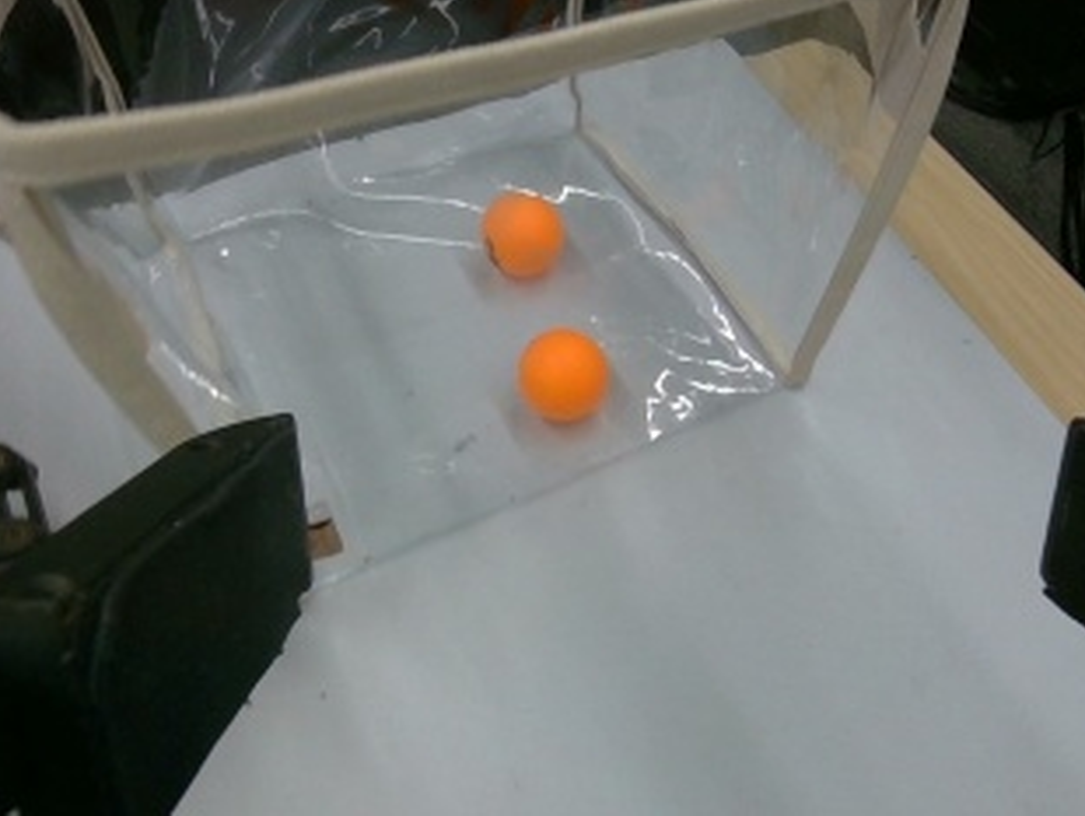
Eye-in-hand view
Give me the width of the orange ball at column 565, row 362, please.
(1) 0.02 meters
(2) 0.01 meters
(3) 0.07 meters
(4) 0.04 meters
(4)
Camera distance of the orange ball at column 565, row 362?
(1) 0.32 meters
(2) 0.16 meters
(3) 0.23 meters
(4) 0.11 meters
(1)
